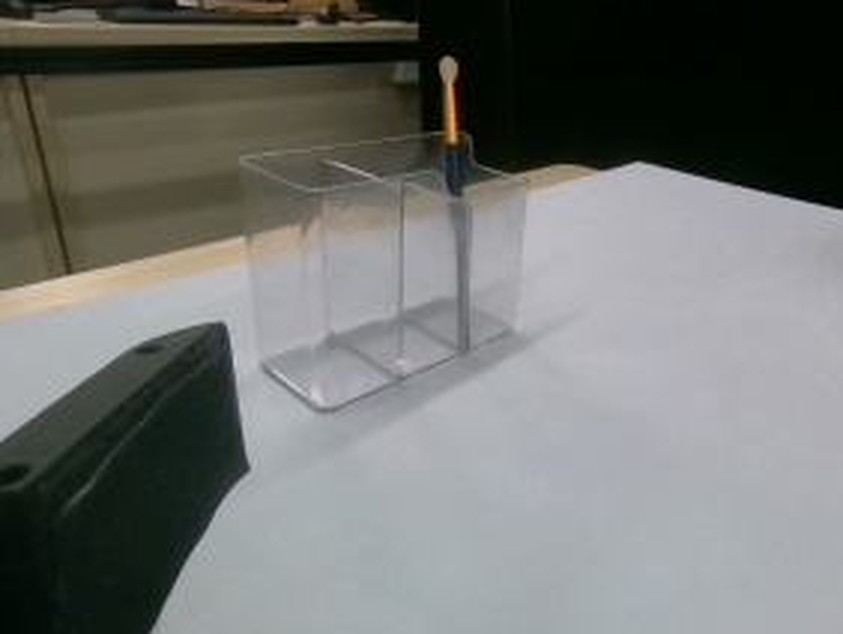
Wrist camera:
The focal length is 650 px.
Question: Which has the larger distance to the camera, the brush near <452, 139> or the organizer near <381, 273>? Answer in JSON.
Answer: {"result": "brush"}

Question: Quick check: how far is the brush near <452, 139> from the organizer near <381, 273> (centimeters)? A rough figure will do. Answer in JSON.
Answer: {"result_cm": 10}

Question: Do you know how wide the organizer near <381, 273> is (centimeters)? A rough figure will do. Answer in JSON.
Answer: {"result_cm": 13}

